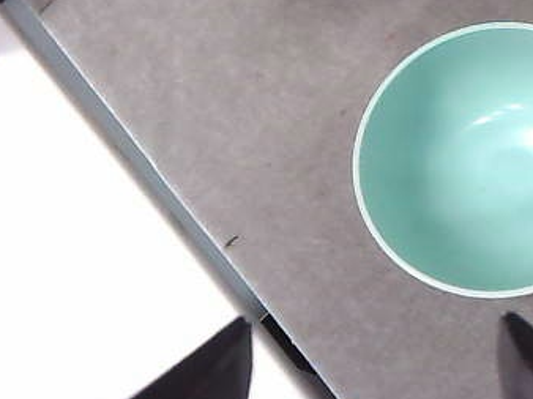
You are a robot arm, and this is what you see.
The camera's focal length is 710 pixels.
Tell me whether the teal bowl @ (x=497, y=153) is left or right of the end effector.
right
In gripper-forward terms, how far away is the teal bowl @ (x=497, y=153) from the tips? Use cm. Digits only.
22.2
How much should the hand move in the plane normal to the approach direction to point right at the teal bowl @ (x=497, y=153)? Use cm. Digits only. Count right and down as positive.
6.1, 4.7
